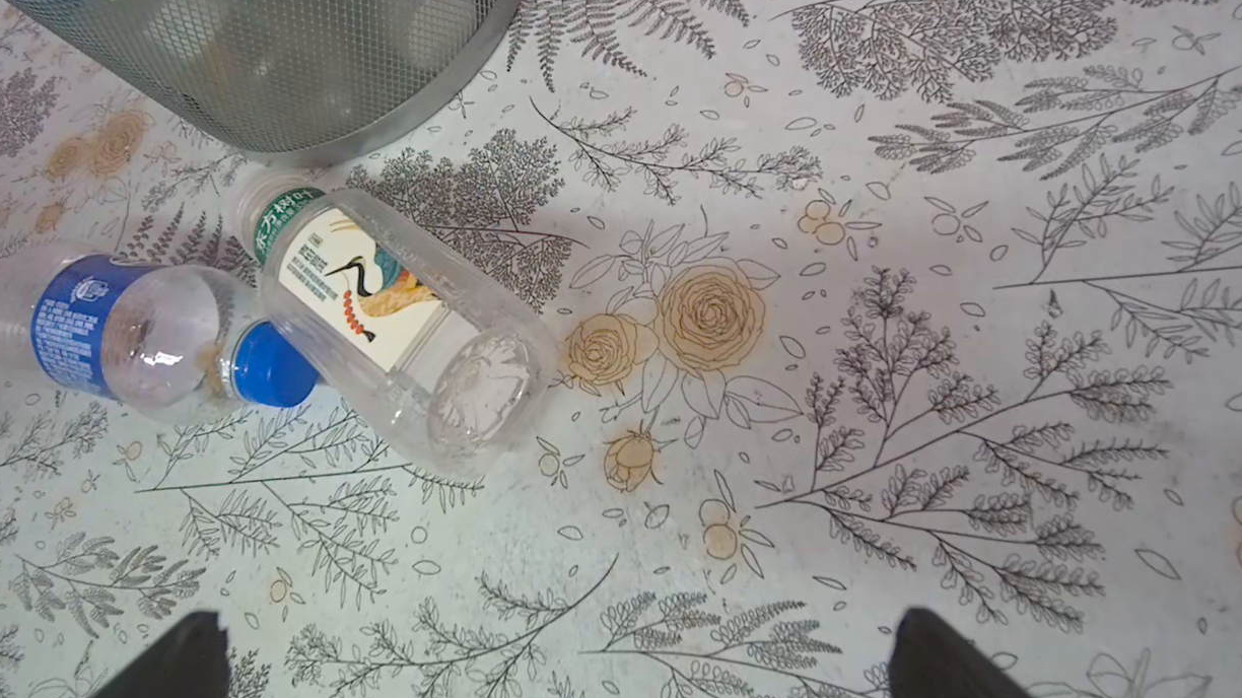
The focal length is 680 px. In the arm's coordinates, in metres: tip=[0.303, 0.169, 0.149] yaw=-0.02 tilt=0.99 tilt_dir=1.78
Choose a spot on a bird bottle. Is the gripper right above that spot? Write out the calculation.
Bird bottle: at (399, 313)
Spot straight below the gripper: (698, 648)
Gap right in the picture ≈ -0.074 m
Gap up in the picture ≈ 0.087 m
Picture right, in the arm's axes = (cos(yaw), sin(yaw)) = (cos(-0.02), sin(-0.02)) = (1.000, -0.020)
Picture up, in the arm's axes = (-sin(yaw), cos(yaw)) = (0.020, 1.000)
Move = gap right × picture right + gap up × picture up = -0.074 × (1.000, -0.020) + 0.087 × (0.020, 1.000) = (-0.072, 0.088) m
Goal = tip + move = (0.303, 0.169) + (-0.072, 0.088) = (0.231, 0.257) m
Distance to move = √((-0.072)² + 0.088²) = 0.114 m
Lined up (within 0.02 m)? 0.114 ≥ 0.02, so no
